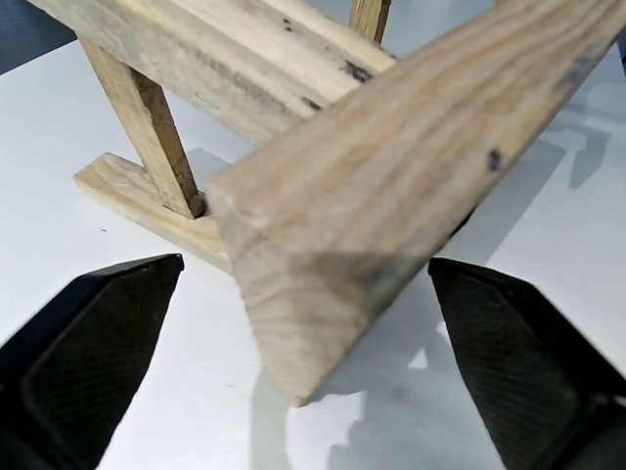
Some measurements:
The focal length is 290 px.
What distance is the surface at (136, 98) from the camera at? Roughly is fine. 14 centimeters
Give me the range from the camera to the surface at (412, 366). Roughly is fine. 16 centimeters
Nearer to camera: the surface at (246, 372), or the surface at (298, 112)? the surface at (298, 112)
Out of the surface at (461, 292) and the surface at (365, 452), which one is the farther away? the surface at (365, 452)
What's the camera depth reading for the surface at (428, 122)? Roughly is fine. 7 centimeters
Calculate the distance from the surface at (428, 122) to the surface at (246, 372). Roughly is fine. 14 centimeters
